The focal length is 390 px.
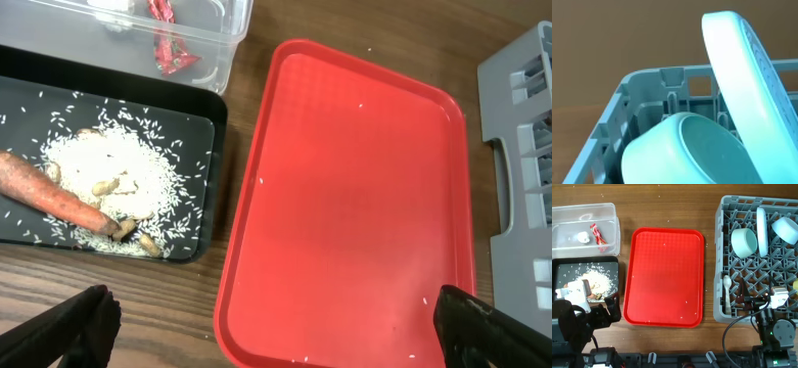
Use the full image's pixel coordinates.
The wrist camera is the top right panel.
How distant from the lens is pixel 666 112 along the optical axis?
467mm

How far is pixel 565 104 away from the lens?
25.33 inches

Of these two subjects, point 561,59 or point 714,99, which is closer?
point 714,99

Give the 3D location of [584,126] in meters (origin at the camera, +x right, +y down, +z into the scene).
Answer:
(-0.136, 0.052, 0.570)

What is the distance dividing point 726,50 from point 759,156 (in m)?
0.067

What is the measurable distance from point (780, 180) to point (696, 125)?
3.53 inches

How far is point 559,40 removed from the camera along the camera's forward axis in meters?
0.599

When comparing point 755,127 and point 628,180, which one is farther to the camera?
point 628,180

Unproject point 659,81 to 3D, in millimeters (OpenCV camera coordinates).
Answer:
(-19, -12, 460)

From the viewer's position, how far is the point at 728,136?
1.015ft

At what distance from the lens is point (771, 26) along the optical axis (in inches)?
23.20

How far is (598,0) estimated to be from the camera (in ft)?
1.884

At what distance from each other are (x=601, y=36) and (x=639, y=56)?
6.7 centimetres

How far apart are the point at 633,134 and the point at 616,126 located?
54 mm

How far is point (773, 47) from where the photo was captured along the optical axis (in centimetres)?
60.2

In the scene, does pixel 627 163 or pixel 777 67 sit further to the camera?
pixel 777 67

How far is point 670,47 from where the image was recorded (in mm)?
602

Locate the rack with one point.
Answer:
(588, 182)
